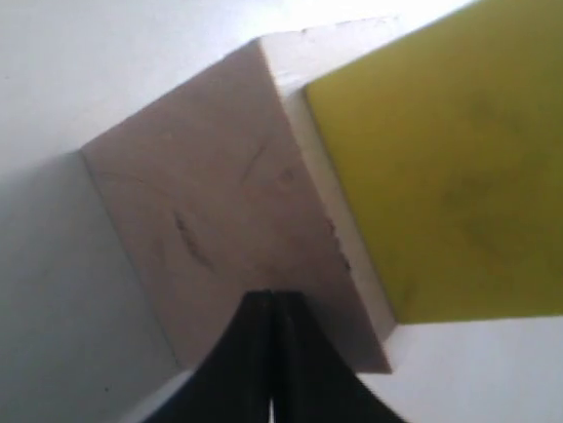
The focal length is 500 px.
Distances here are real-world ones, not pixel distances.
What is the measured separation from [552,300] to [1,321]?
0.13 metres

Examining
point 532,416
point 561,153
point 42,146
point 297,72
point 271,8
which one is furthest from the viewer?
point 532,416

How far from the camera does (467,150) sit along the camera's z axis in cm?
9.2

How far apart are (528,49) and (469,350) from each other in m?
0.28

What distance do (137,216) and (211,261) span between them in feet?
0.10

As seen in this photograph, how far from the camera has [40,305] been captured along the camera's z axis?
140 millimetres

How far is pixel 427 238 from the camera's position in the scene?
105 mm

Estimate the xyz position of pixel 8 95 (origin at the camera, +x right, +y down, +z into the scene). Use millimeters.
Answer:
(-79, -33, 145)

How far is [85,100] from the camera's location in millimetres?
162

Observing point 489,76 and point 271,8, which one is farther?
point 271,8

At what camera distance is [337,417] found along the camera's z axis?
70 mm

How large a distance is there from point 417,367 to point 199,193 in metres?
0.19

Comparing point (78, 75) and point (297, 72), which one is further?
point (78, 75)

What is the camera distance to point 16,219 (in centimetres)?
14.0

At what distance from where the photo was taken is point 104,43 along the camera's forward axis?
17.2 cm

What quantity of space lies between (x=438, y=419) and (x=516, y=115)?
9.22 inches

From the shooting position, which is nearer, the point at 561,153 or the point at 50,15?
the point at 561,153

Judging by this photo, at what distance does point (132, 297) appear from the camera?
6.29 inches

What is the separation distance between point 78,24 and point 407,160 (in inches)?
4.95

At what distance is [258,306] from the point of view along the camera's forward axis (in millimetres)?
106

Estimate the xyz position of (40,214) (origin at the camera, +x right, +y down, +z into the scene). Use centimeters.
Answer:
(-6.9, 0.1, 14.4)

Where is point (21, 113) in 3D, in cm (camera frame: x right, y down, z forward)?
(-7.6, -2.9, 14.6)

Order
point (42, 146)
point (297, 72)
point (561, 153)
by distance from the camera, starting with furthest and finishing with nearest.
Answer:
point (42, 146) → point (297, 72) → point (561, 153)
